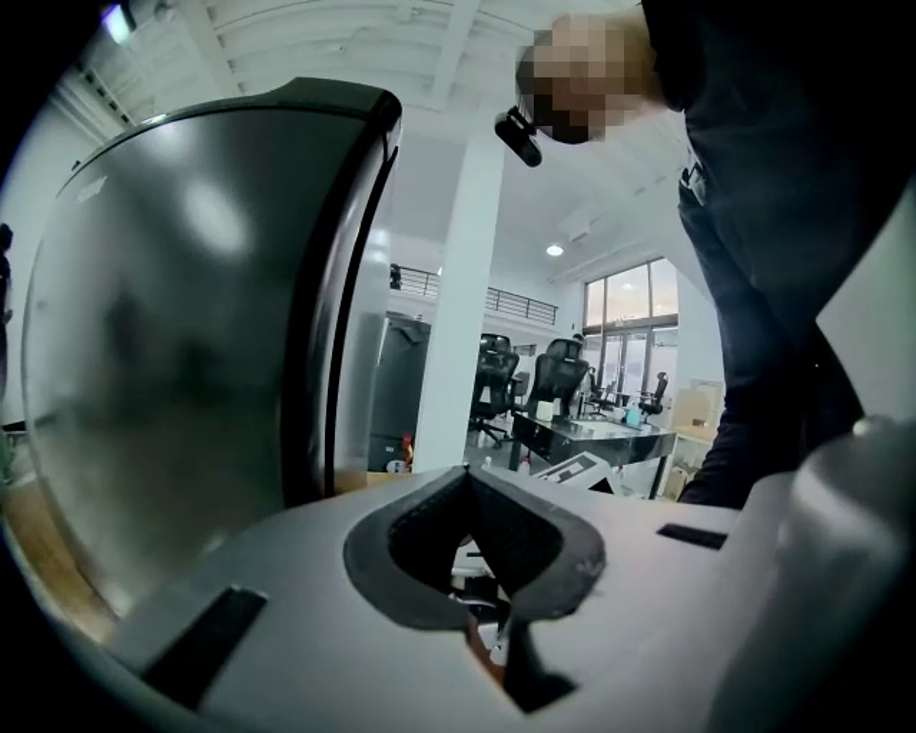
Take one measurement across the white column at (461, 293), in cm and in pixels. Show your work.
Actual size ≈ 21.7 cm
Endpoints: (439, 290), (486, 297)
Apparent size = √((486 − 439)² + (297 − 290)²) = 48 px
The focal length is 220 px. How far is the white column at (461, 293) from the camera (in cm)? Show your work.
Depth = focal length × actual size ÷ apparent size = 220 × 21.7 ÷ 48 = 99.5 cm
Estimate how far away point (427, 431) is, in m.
1.044
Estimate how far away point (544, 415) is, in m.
1.095
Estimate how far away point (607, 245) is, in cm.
504.2
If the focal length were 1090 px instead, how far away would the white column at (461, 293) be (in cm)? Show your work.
Depth = focal length × actual size ÷ apparent size = 1090 × 21.7 ÷ 48 = 492.8 cm
